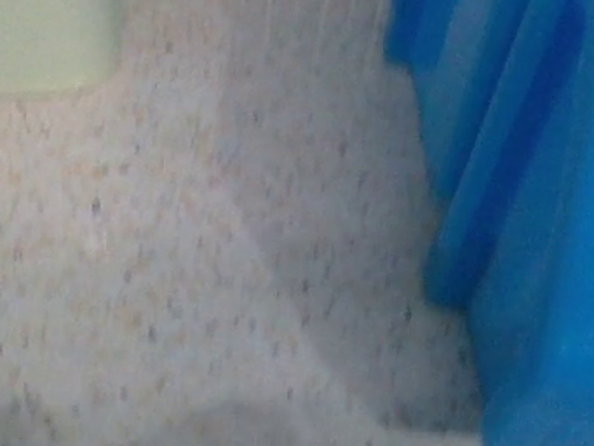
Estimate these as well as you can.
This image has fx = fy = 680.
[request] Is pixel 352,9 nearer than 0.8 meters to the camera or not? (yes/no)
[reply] Yes
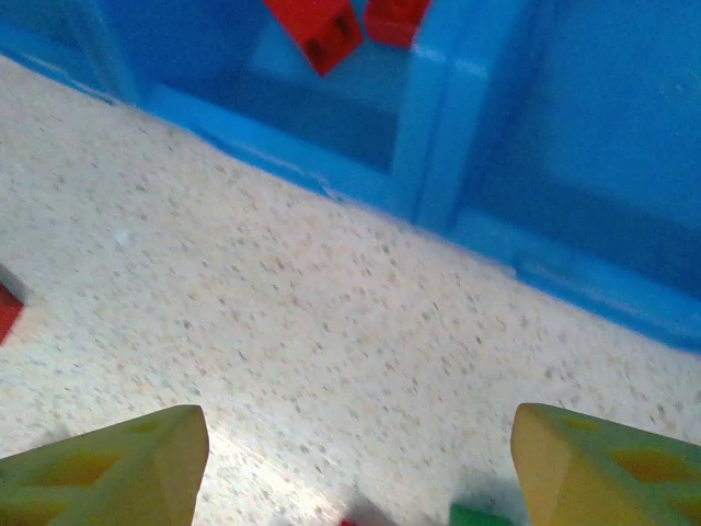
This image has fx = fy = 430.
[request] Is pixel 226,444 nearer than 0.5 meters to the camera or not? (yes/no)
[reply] Yes
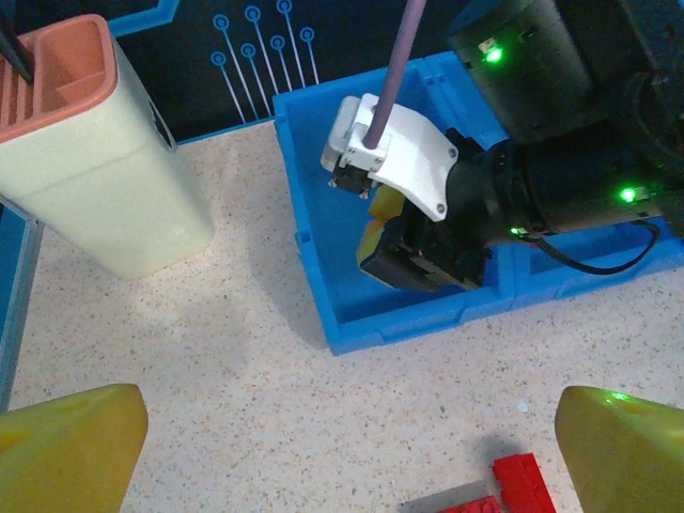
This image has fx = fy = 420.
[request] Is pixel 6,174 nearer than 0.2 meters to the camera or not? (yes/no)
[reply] No
